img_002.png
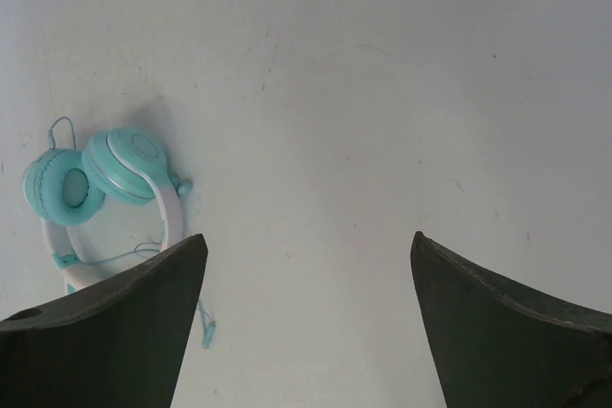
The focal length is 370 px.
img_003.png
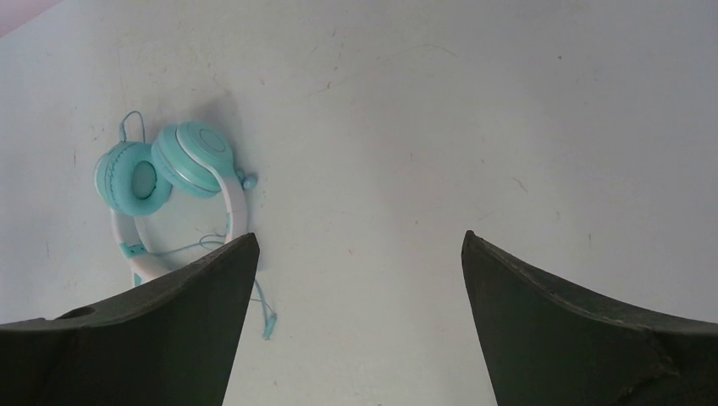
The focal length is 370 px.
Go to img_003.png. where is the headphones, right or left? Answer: left
